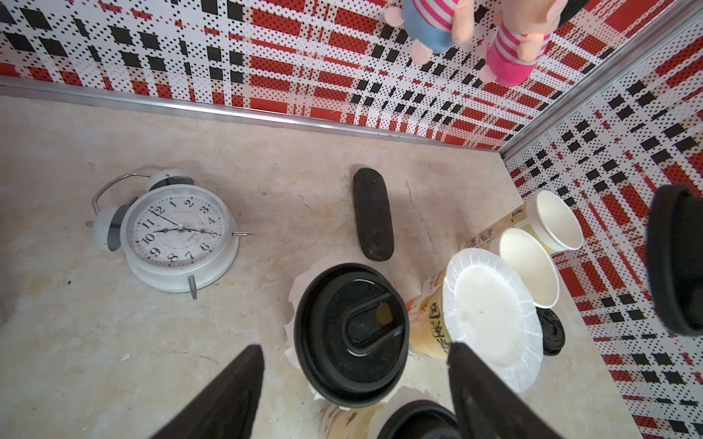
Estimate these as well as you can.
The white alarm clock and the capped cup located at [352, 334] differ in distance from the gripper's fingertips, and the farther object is the white alarm clock.
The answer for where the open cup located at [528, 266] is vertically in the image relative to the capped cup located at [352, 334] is up.
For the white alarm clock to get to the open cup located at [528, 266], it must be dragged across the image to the right.
